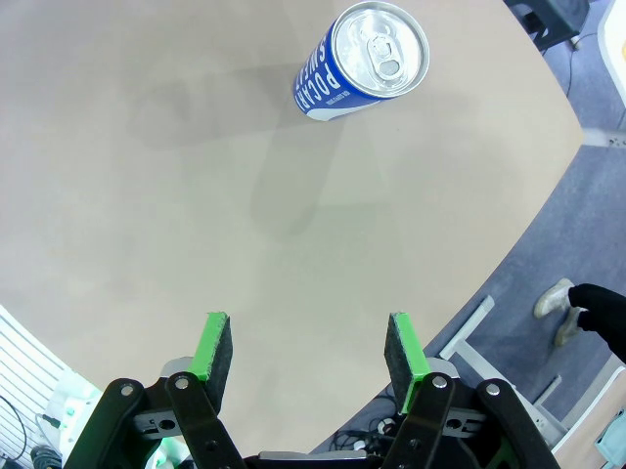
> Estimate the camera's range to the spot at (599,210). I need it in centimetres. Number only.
146.6
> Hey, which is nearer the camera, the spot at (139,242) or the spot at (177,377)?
spot at (177,377)
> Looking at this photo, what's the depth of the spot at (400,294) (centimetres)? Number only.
33.6
